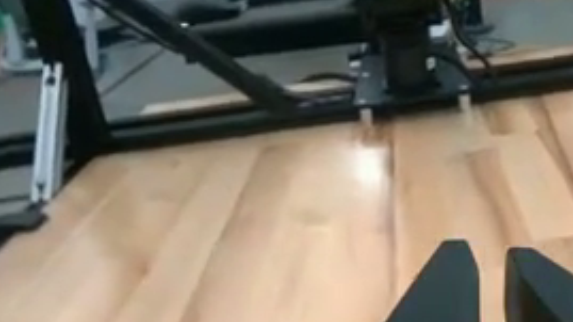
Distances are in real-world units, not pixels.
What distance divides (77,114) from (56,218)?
168 millimetres

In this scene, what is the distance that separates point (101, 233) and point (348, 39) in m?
0.604

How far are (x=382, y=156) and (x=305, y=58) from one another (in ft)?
1.708

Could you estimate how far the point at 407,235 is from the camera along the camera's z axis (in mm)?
496

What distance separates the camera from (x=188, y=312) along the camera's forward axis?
469mm

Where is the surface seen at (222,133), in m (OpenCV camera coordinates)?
(-0.066, -0.031, 0.791)

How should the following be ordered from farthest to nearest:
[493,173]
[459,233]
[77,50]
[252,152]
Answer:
[77,50] > [252,152] > [493,173] > [459,233]

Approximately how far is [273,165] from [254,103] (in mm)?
121

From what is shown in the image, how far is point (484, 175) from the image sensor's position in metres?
0.560

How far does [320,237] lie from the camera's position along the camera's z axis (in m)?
0.523

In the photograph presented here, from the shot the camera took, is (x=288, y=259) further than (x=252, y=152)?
No

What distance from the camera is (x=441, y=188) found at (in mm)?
556

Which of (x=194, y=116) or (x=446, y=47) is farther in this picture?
(x=194, y=116)

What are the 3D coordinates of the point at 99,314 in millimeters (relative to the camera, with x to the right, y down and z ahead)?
(-122, 103, 493)

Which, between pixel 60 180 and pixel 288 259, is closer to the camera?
pixel 288 259

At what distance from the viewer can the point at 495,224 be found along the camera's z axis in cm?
48.1

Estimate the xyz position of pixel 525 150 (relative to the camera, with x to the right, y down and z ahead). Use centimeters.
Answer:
(21.3, -0.9, 59.4)

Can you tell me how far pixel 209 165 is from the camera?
2.374 feet

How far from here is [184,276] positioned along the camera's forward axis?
0.517 metres

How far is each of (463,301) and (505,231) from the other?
0.414 meters

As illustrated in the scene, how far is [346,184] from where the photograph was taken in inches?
23.85

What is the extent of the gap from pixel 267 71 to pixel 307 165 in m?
0.472

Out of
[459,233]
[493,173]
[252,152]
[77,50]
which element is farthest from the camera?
[77,50]
